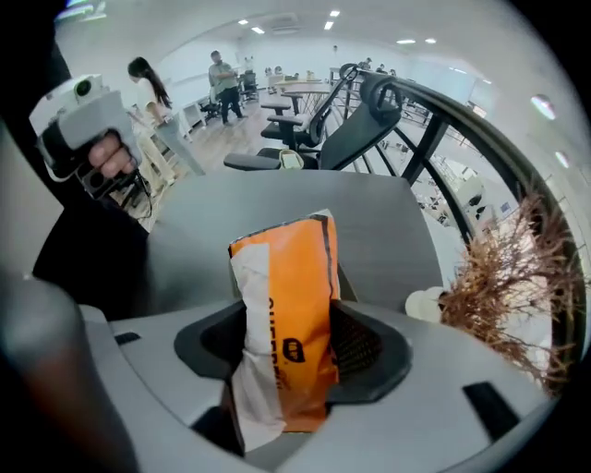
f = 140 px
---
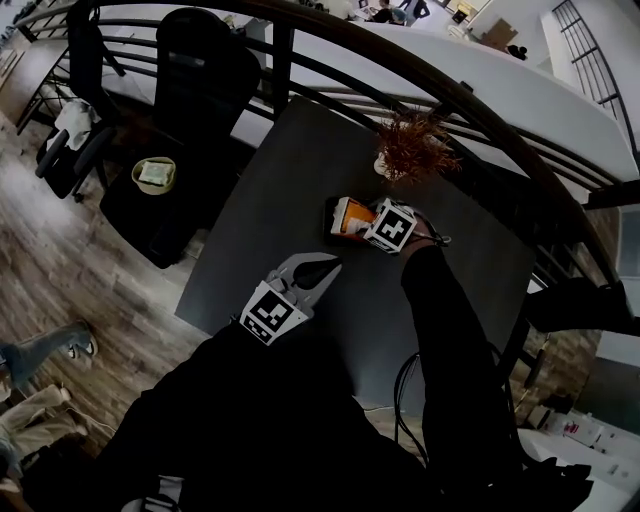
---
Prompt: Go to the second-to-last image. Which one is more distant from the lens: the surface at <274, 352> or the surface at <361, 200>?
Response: the surface at <361, 200>

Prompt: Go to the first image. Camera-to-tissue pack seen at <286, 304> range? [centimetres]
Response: 7.4 cm

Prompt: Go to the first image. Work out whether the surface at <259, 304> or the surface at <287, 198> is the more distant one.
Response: the surface at <287, 198>

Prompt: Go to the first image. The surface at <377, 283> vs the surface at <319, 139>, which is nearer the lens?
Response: the surface at <377, 283>

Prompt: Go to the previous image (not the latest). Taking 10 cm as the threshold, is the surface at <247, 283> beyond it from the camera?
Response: no

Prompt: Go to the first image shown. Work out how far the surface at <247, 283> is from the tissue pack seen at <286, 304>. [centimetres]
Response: 2.6 cm

